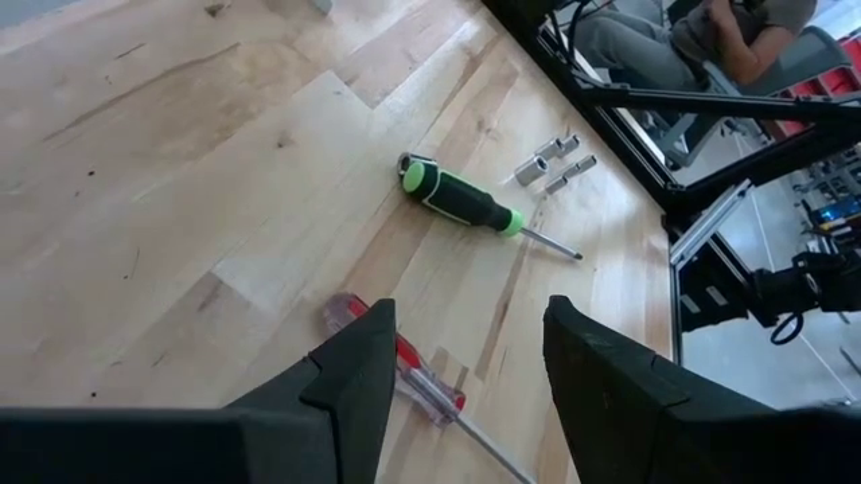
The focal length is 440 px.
Input: How far away from the fingertips is the small socket at 530,170?
[A] 188 mm
[B] 592 mm
[C] 334 mm
Output: C
